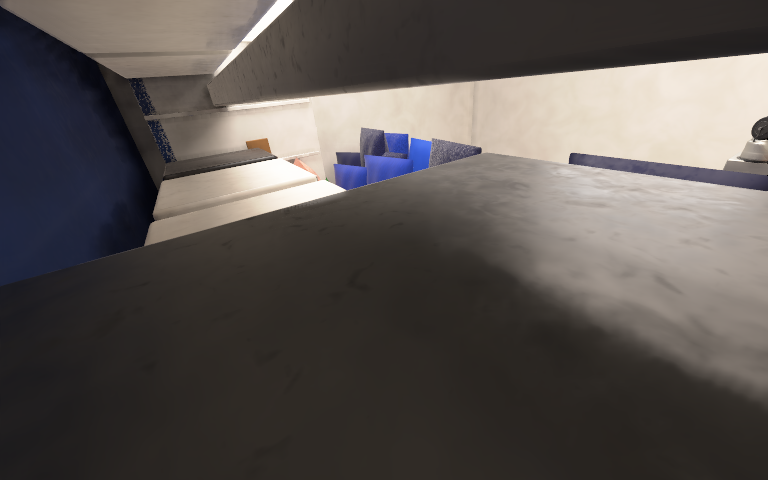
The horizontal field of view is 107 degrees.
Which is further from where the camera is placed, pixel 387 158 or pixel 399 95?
pixel 399 95

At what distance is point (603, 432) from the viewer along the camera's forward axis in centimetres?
11.6

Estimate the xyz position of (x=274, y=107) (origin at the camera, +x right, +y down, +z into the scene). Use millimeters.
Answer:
(-1030, -1246, 2669)

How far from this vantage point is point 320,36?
493 millimetres

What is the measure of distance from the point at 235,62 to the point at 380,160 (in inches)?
59.55

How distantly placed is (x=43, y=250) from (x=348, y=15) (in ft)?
3.74

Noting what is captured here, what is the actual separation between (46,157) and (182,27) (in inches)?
29.41

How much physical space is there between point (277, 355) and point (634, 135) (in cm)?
457.6

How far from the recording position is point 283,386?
14.8 centimetres

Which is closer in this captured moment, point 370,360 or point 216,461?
point 216,461

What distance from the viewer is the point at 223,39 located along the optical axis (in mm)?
1167

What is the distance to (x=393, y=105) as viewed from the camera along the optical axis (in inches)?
165.82

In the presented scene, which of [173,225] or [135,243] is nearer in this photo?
[173,225]

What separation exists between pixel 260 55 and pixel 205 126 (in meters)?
2.04

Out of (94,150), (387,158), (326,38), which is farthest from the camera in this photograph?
(387,158)

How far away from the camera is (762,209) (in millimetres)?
267

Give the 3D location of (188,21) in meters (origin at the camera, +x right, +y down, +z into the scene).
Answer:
(-0.606, -0.677, 0.880)

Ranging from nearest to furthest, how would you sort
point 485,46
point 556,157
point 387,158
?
point 485,46 < point 387,158 < point 556,157

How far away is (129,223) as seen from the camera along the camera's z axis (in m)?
1.73

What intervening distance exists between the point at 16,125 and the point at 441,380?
1598 millimetres

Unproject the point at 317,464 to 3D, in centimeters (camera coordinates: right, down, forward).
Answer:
(-2.7, 9.1, 11.5)

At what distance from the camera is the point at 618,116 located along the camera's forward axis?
3.42 meters

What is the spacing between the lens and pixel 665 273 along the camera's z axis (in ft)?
0.65
